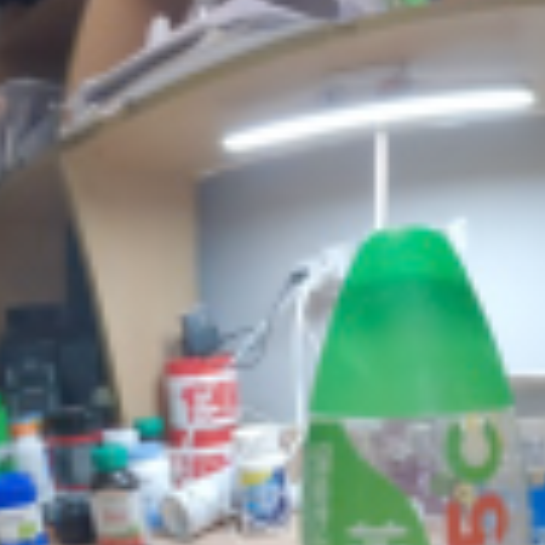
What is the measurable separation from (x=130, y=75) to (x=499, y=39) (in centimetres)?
30.0

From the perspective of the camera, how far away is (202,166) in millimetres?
745

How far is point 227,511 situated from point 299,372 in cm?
23.2

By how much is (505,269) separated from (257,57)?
42.5 cm

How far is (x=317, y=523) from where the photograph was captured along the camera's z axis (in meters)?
0.102

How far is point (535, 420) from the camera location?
1.289ft

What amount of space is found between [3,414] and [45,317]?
25.2 cm

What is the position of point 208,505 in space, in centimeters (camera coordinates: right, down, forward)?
(-7.7, 24.1, 52.9)

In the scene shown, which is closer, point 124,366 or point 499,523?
point 499,523

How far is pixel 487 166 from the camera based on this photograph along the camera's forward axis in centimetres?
67.2

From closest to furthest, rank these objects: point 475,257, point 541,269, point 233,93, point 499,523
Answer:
point 499,523
point 233,93
point 541,269
point 475,257

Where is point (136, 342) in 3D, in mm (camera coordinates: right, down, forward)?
(-186, 84, 698)

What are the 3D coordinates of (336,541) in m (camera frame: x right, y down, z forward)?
(0.011, 0.054, 0.098)

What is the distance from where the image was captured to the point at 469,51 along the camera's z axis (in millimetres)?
403

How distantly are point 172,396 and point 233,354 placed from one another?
3.85 inches

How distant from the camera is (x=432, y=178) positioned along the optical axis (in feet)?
2.347

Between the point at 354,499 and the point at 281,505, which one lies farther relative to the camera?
the point at 281,505

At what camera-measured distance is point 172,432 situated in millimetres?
669

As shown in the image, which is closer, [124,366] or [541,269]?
[541,269]

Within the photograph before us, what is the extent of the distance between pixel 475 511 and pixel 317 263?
642mm

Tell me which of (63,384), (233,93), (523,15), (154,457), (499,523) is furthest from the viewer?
(63,384)

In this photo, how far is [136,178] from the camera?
715 mm

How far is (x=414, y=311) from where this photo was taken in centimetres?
10.4
